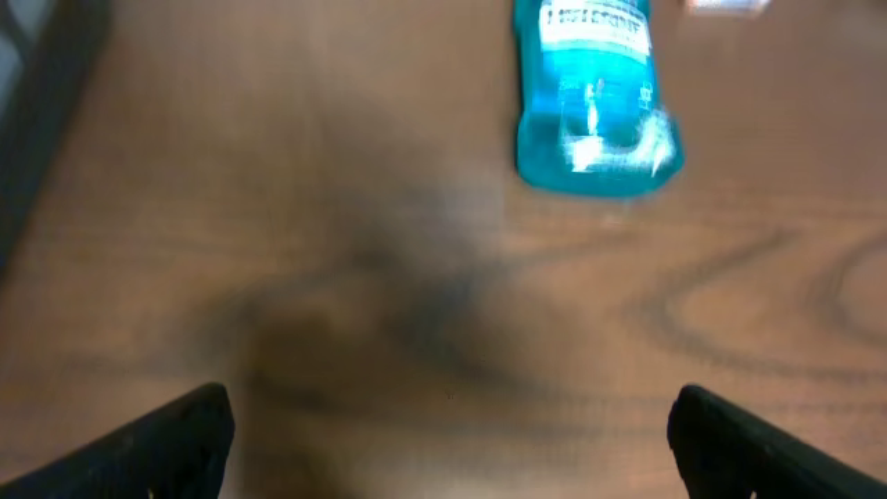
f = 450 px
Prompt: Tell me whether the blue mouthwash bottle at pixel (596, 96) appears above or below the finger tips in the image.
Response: Above

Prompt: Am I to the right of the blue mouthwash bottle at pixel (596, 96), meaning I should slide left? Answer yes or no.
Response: No

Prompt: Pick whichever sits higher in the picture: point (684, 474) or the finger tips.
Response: The finger tips

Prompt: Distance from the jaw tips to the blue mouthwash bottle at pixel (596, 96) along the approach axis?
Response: 14.8 cm

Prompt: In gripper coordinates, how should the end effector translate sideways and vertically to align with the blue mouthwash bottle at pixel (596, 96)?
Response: Right: 7.1 cm; up: 4.5 cm

